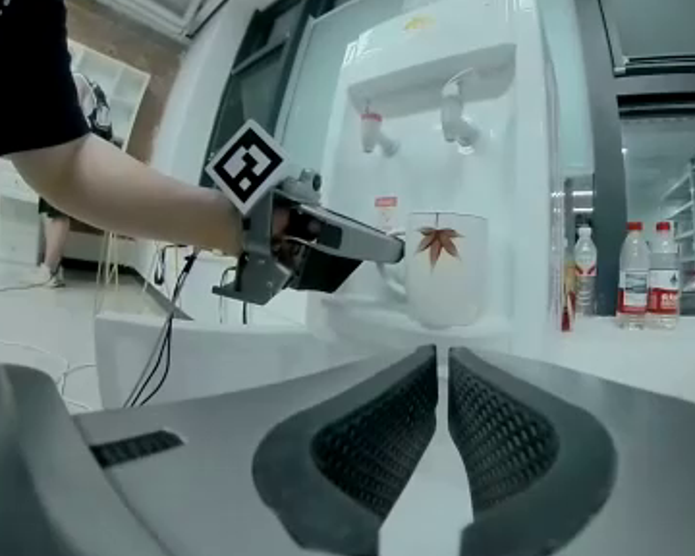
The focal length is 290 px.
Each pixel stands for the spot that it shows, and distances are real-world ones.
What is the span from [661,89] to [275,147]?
3.334 feet

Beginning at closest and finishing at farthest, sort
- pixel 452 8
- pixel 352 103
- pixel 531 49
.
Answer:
1. pixel 531 49
2. pixel 452 8
3. pixel 352 103

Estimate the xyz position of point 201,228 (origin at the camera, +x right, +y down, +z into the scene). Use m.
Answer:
(-0.139, -0.041, 0.279)

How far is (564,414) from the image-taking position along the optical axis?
2.14 inches

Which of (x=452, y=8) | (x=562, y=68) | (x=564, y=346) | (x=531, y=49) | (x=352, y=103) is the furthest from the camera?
(x=562, y=68)

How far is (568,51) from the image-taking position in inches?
23.61

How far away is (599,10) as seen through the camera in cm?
45.5

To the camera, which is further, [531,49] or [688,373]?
[688,373]

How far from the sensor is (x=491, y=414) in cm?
7.7

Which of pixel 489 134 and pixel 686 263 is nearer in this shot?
pixel 489 134

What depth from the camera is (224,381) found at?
1.472ft

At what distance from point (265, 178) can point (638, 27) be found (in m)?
1.291

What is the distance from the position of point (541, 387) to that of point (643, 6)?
1.404 m

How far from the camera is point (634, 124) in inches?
20.96

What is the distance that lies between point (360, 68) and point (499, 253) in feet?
1.117

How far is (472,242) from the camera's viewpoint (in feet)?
0.777

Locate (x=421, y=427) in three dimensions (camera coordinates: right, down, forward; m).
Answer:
(0.023, 0.054, 0.102)

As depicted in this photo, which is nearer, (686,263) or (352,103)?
(352,103)

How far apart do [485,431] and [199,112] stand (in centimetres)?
290.8

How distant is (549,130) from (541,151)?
27 mm

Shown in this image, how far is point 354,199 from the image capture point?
40.3cm

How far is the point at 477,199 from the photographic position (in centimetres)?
28.4

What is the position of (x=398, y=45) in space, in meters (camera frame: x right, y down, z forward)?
(0.052, -0.316, 0.318)
